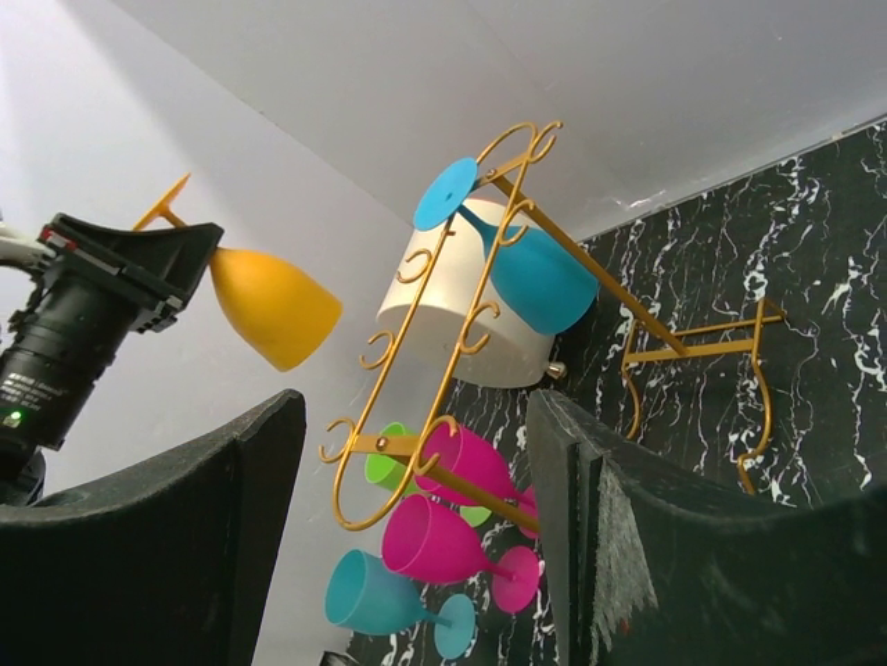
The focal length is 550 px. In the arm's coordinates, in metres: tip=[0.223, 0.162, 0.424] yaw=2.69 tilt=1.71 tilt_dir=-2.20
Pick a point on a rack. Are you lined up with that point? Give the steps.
Rack: pixel (405, 447)
Going straight down, the gripper lands: right of the picture
Error right in the picture ≈ -0.111 m
Error up in the picture ≈ 0.103 m
Picture right, in the arm's axes = (cos(yaw), sin(yaw)) = (cos(2.69), sin(2.69)) = (-0.900, 0.436)
Picture up, in the arm's axes = (-sin(yaw), cos(yaw)) = (-0.436, -0.900)
Move = error right × picture right + error up × picture up = -0.111 × (-0.900, 0.436) + 0.103 × (-0.436, -0.900) = (0.055, -0.141) m
Goal = tip + move = (0.223, 0.162) + (0.055, -0.141) = (0.278, 0.021) m
Length of the move = √(0.055² + (-0.141)²) = 0.151 m
Lined up (within 0.02 m)? 0.151 ≥ 0.02, so no
